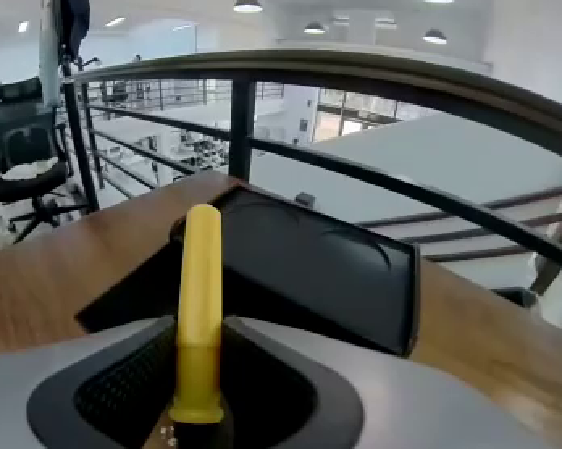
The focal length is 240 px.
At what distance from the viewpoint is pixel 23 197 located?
91.7 centimetres

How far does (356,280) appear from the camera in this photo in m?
0.24

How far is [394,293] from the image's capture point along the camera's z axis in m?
0.23

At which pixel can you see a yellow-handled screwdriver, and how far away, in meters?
(197, 306), 0.101 meters

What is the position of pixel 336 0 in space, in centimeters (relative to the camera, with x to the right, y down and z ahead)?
(137.1, -415.9, 374.9)

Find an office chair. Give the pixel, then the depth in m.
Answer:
(29,154), 1.107 m

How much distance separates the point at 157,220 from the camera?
1.230 ft

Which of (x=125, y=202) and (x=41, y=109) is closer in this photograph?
(x=125, y=202)

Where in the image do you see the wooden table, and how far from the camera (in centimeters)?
[20, 268], 21.5 centimeters

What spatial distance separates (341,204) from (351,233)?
6.631 feet

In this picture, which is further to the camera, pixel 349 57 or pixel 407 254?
pixel 349 57

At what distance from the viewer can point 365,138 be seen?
179.7cm

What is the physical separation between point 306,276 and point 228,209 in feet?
0.44

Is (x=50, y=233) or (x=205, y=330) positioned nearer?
(x=205, y=330)

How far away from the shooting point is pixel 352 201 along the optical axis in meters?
2.22

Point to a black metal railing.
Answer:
(449,109)

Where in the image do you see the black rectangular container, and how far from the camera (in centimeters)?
(315, 262), 25.4 centimeters

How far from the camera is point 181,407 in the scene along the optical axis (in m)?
0.08

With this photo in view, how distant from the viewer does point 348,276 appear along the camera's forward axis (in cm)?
24.4

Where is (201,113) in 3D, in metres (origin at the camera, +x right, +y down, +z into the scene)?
(-1.732, -2.552, 5.026)

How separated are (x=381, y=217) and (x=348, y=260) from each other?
2.00 meters

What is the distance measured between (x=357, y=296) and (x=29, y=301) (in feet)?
1.20
